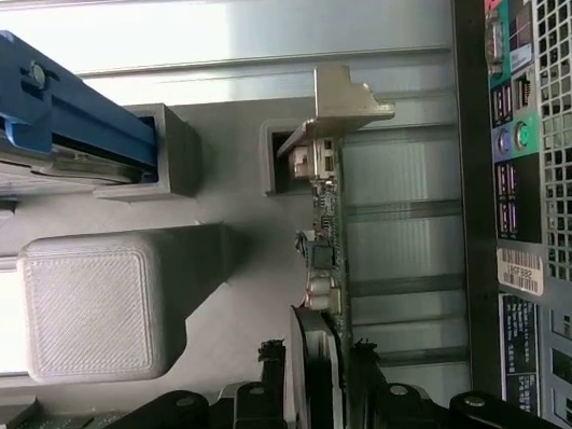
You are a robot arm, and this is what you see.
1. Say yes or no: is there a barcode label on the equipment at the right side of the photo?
Yes, there is.
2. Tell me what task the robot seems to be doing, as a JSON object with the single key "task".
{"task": "handling a circuit board with a metal bracket using the gripper"}
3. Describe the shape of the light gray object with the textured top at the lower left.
It has a roughly square top with rounded corners.
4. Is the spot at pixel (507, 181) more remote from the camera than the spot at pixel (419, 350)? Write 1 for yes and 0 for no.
0
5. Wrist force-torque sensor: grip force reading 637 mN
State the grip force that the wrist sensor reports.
637 mN
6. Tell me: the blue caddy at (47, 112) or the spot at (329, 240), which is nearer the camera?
blue caddy
